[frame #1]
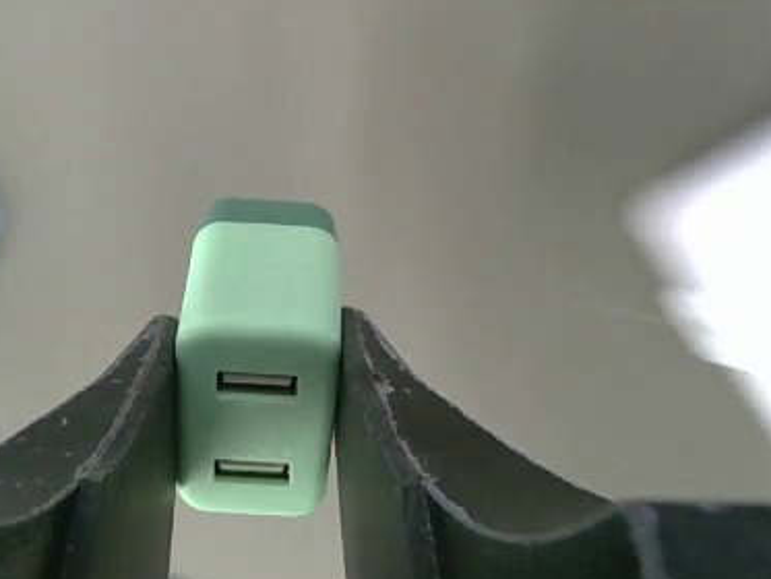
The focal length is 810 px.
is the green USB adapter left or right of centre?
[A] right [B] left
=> [B] left
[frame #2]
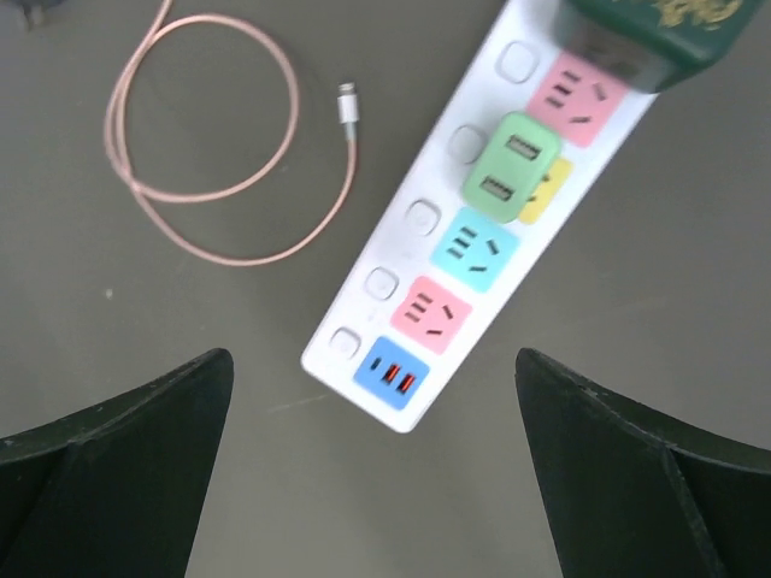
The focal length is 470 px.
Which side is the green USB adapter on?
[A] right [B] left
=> [A] right
